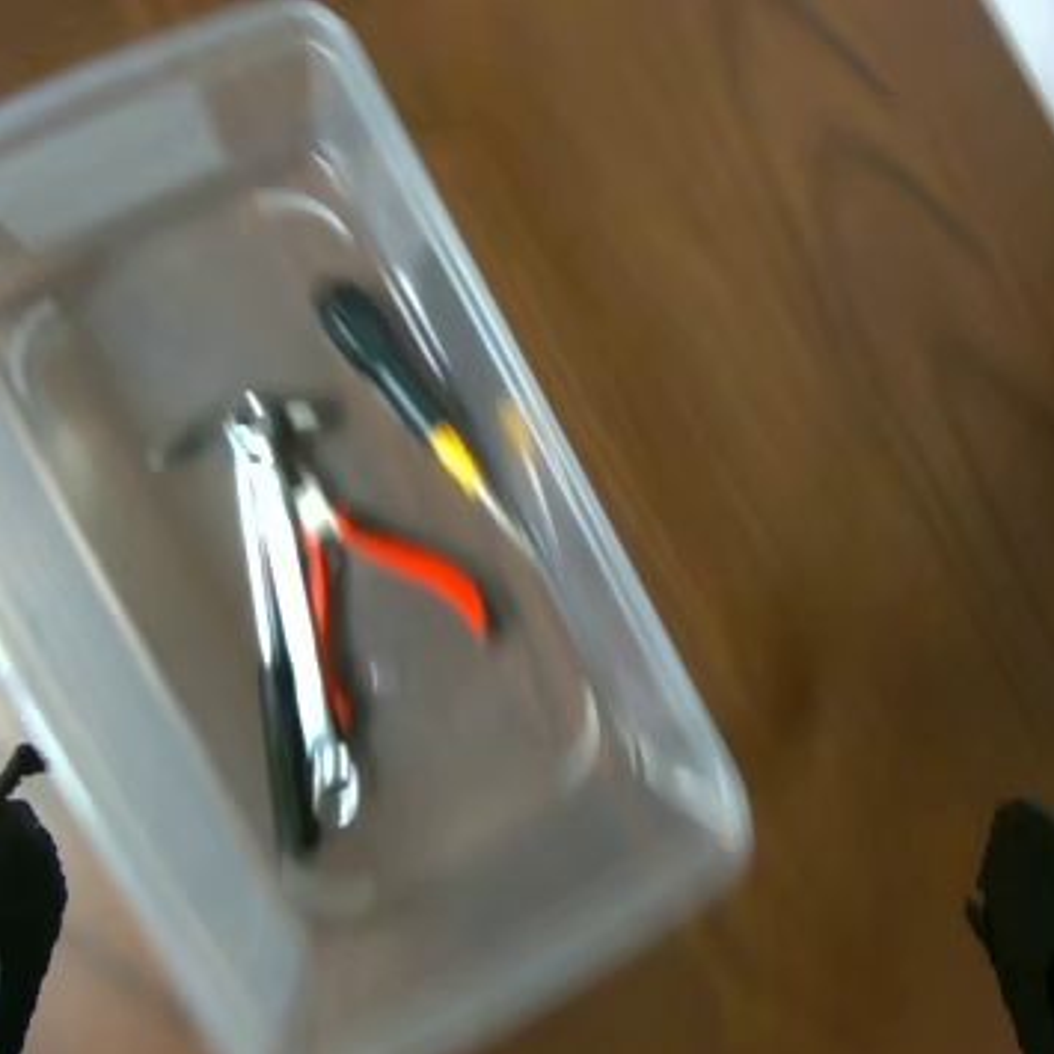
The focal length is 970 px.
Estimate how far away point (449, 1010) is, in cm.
36.9
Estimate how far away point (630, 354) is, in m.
0.42
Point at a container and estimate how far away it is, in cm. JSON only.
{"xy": [54, 280], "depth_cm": 38.5}
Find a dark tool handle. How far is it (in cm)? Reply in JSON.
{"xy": [351, 313], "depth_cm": 38.8}
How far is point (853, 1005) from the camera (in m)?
0.43
